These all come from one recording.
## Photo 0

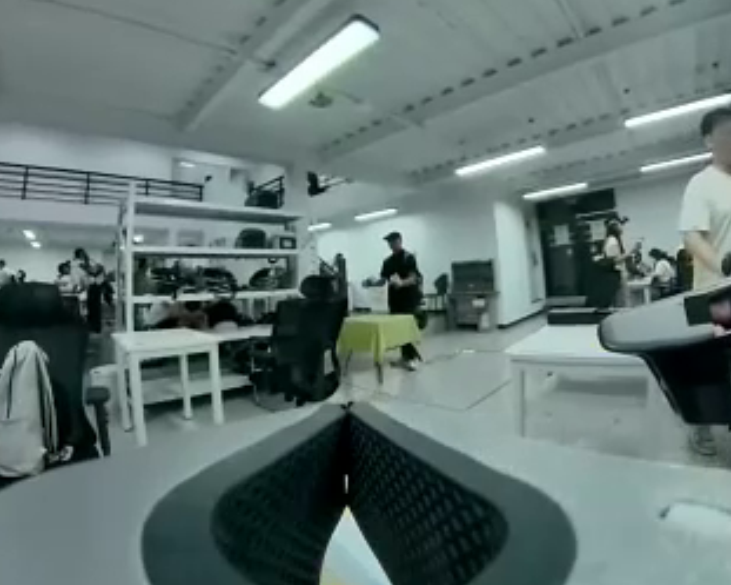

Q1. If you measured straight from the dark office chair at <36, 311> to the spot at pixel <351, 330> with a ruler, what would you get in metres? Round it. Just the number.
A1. 3.0

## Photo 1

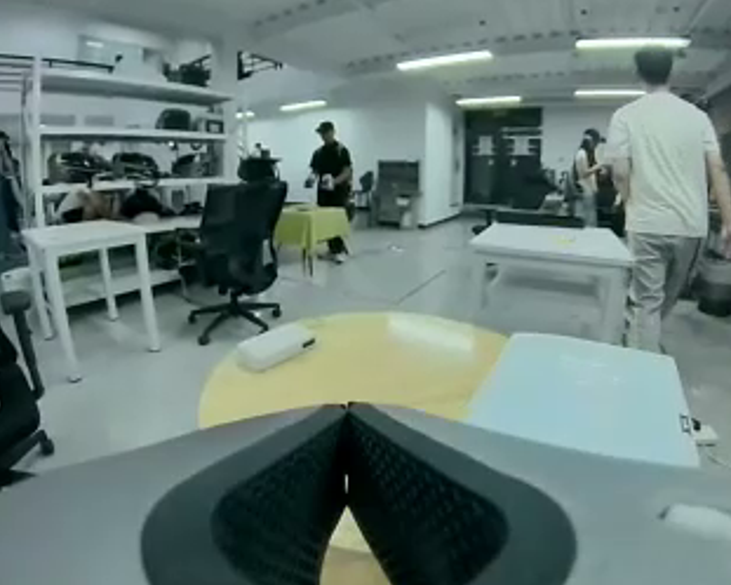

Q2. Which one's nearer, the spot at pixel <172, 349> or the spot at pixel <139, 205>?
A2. spot at pixel <172, 349>

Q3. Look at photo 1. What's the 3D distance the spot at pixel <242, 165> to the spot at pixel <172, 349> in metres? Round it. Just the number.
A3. 1.2

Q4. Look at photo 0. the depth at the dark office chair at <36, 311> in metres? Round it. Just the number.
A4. 1.2

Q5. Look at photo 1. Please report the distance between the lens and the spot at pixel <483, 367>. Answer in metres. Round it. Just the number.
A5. 0.6

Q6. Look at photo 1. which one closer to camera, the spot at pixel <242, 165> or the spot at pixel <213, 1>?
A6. spot at pixel <242, 165>

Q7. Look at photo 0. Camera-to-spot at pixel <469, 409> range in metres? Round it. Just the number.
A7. 2.9

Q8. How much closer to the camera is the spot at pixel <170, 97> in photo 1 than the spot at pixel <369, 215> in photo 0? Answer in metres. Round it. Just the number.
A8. 3.0

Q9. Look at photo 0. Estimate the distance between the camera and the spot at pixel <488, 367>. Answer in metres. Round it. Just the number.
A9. 4.0

